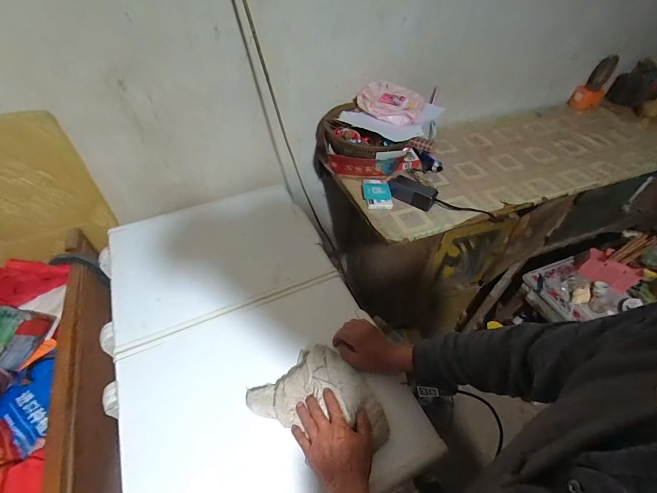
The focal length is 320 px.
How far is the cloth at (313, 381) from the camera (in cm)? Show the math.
Opposite edges: (245, 392), (389, 430)
Actual size ~ 27.9 cm
Size in the image = sqrt((389 - 245)**2 + (430 - 392)**2) = 149 px
Distance = focal length * actual size / size in the image = 320 * 27.9 / 149 = 59.9 cm
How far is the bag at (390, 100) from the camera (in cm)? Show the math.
Opposite edges: (358, 93), (420, 114)
Actual size ~ 20.2 cm
Size in the image = sqrt((420 - 358)**2 + (114 - 93)**2) = 65 px
Distance = focal length * actual size / size in the image = 320 * 20.2 / 65 = 99.4 cm
